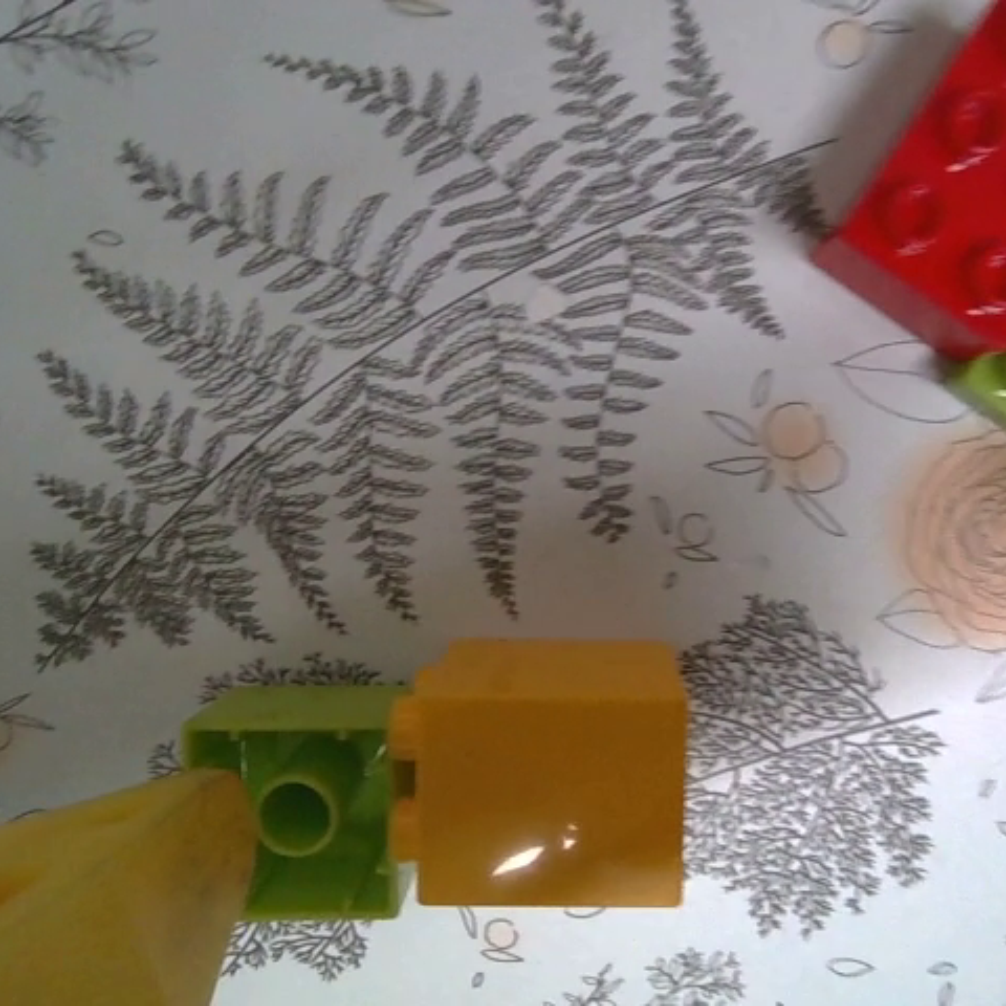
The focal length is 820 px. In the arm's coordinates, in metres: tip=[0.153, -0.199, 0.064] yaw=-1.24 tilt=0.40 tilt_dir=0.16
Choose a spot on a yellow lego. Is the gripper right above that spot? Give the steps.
Yellow lego: at (545, 772)
Where the gripper would land: (627, 744)
Error right in the image ≈ -0.011 m
Error up in the image ≈ -0.005 m
Image right, in the arm's axes = (cos(yaw), sin(yaw)) = (cos(-1.24), sin(-1.24)) = (0.325, -0.946)
Image up, in the arm's axes = (-sin(yaw), cos(yaw)) = (0.946, 0.325)
Move = error right × image right + error up × image up = -0.011 × (0.325, -0.946) + (-0.005) × (0.946, 0.325) = (-0.008, 0.009) m
Target = tip + move = (0.153, -0.199) + (-0.008, 0.009) = (0.145, -0.190) m
Distance to move = √((-0.008)² + 0.009²) = 0.012 m
Lined up (within 0.02 m)? 0.012 < 0.02, so yes
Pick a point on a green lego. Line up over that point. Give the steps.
Green lego: at (300, 799)
Where the gripper would land: (627, 744)
Error right in the image ≈ -0.052 m
Error up in the image ≈ -0.015 m
Image right, in the arm's axes = (cos(yaw), sin(yaw)) = (cos(-1.24), sin(-1.24)) = (0.325, -0.946)
Image up, in the arm's axes = (-sin(yaw), cos(yaw)) = (0.946, 0.325)
Move = error right × image right + error up × image up = -0.052 × (0.325, -0.946) + (-0.015) × (0.946, 0.325) = (-0.031, 0.044) m
Target = tip + move = (0.153, -0.199) + (-0.031, 0.044) = (0.122, -0.155) m
Distance to move = √((-0.031)² + 0.044²) = 0.054 m
Lined up before the move (within 0.02 m)? 0.054 ≥ 0.02, so no
